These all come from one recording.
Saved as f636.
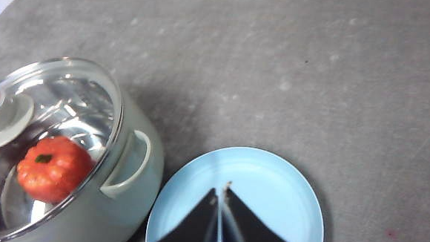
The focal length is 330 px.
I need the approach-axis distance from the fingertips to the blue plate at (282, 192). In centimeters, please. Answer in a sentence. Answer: Along where the gripper points, the separation between its tips and the blue plate at (282, 192) is 23.0cm.
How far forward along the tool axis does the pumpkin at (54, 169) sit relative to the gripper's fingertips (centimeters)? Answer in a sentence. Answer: Looking down the gripper's axis, the fingertips are behind the pumpkin at (54, 169) by 21.8cm.
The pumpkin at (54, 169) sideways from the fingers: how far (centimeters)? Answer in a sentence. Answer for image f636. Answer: Relative to the jaws, the side-to-side position of the pumpkin at (54, 169) is 18.4cm left.
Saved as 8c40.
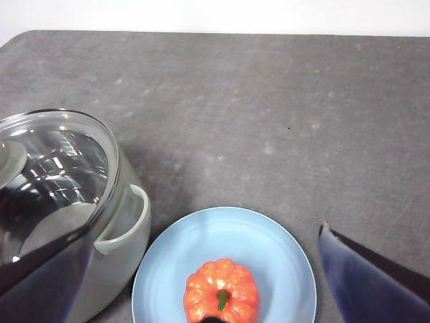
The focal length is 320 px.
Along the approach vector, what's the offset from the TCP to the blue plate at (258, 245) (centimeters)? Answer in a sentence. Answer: The approach-axis offset between the TCP and the blue plate at (258, 245) is 22.1cm.
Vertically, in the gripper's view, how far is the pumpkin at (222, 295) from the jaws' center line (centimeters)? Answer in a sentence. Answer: Seen from the wrist camera, the pumpkin at (222, 295) sits off the gripper axis vertically, at 14.8cm down.
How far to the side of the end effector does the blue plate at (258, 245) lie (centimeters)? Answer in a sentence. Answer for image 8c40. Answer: The side-to-side move that centers the gripper on the blue plate at (258, 245) is 6.4cm right.
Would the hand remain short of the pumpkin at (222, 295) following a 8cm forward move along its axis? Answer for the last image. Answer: yes
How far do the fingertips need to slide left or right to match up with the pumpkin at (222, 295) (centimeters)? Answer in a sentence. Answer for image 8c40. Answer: To line the gripper up with the pumpkin at (222, 295), it needs to move 1.5cm right.
